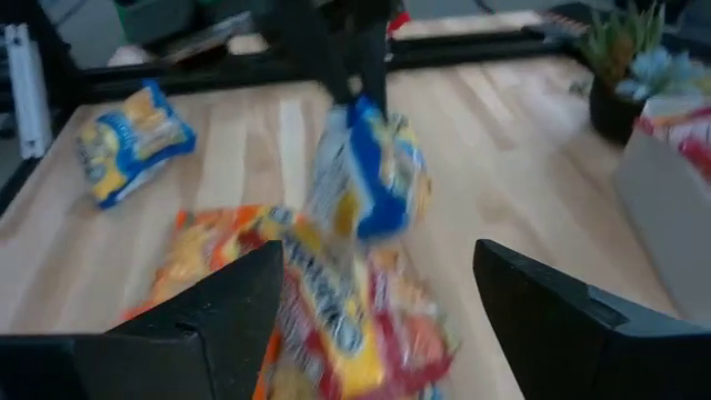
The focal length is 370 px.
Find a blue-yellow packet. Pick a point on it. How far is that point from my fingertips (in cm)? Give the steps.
Where the fingertips would meet: pixel (389, 261), depth ≈ 10.9 cm
Blue-yellow packet: pixel (139, 135), depth ≈ 37.3 cm
Ahead = object depth - fingertip depth = 37.3 - 10.9 = 26.4 cm
Right of the fingertips ≈ -23.2 cm
Down from the fingertips ≈ -8.5 cm
Straight-line distance = √(ahead² + right² + down²) = √(26.4² + (-23.2)² + (-8.5)²) = 36.2 cm
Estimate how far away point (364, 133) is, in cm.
16.0
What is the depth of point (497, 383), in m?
0.235
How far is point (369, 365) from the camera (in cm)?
19.5
